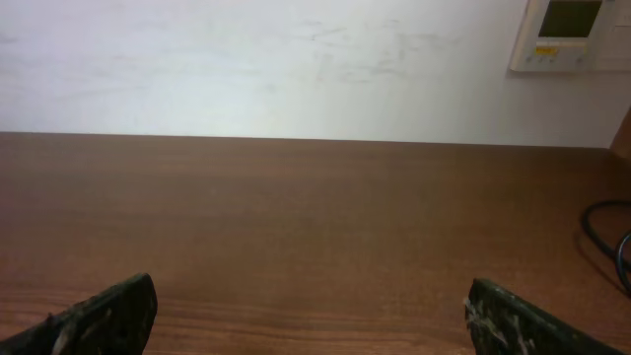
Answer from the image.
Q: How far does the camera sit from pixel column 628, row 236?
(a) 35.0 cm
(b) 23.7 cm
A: a
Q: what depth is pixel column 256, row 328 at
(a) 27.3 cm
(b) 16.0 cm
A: a
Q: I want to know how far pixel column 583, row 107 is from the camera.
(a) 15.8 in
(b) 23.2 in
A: b
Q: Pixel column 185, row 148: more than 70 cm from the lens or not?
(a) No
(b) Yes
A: a
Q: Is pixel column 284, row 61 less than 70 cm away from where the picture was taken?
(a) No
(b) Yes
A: b
